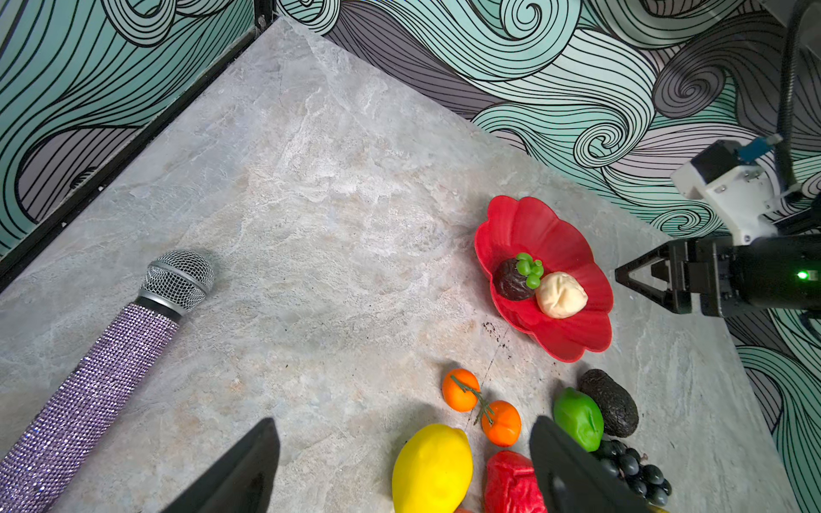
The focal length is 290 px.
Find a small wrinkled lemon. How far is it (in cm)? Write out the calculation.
Pixel: (434, 462)
Edge pixels: (394, 468), (472, 468)
Apparent size = 472 - 394 = 78 px
Actual size ≈ 7.2 cm
Depth = focal length * actual size / apparent size = 290 * 7.2 / 78 = 26.8 cm
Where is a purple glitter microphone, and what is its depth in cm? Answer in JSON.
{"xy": [129, 344], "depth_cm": 22.0}
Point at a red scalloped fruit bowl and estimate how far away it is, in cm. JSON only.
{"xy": [523, 227], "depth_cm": 49.6}
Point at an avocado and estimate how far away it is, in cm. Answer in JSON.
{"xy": [617, 405], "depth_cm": 36.7}
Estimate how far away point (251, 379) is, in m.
0.28
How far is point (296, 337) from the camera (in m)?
0.31
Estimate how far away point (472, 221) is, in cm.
48.5
